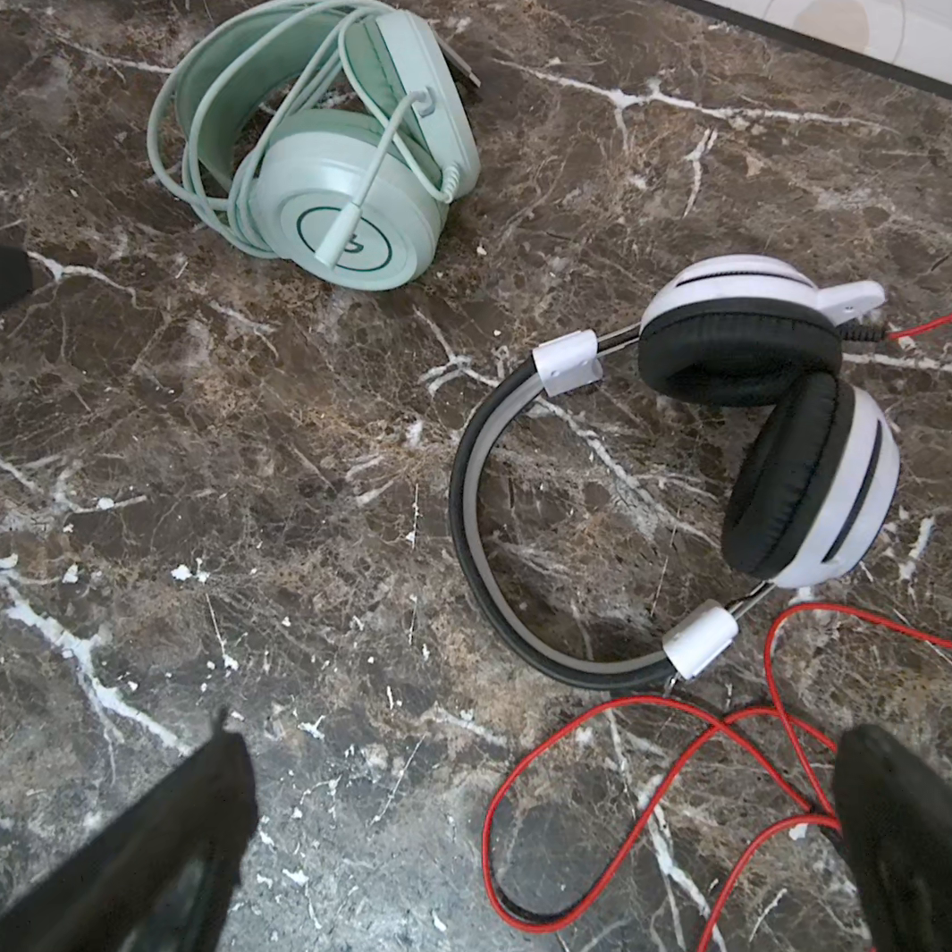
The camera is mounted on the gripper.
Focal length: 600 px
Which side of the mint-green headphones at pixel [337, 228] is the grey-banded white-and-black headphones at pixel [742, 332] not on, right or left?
left

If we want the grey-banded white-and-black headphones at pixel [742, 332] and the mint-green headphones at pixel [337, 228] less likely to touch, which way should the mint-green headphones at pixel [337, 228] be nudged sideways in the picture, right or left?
left

